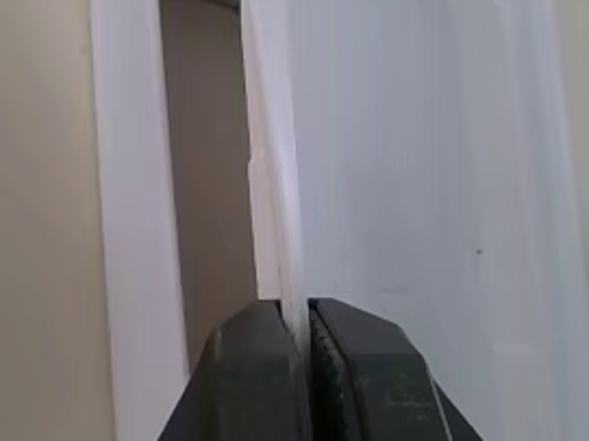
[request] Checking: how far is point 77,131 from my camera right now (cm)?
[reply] 16.0 centimetres.
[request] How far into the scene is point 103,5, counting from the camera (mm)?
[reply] 169 millimetres.
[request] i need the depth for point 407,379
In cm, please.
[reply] 7.6 centimetres.
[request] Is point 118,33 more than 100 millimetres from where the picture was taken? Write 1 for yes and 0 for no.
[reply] 1
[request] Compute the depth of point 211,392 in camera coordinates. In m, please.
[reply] 0.073 metres.
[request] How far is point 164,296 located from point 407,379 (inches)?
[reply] 3.3 inches.
